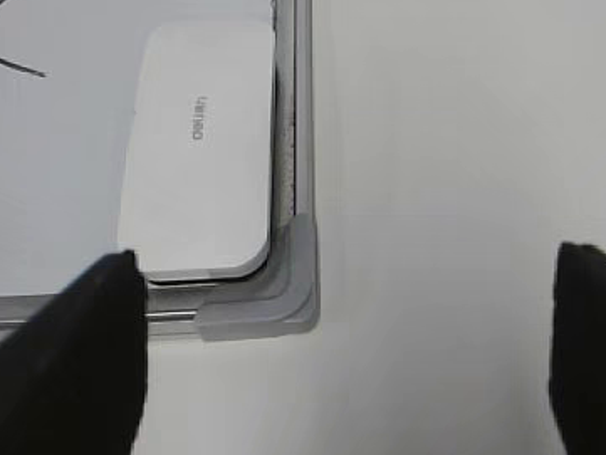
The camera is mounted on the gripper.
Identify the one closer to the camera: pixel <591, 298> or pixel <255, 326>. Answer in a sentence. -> The closer one is pixel <591, 298>.
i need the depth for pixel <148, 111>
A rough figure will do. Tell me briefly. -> Estimated at 0.36 m.
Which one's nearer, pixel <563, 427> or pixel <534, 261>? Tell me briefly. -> Pixel <563, 427>, it seems.
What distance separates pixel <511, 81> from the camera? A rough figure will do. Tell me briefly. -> Somewhere near 0.39 m.
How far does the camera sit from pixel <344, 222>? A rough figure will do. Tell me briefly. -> Estimated at 0.36 m.
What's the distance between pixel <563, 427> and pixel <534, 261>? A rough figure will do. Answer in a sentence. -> The distance is about 0.23 m.
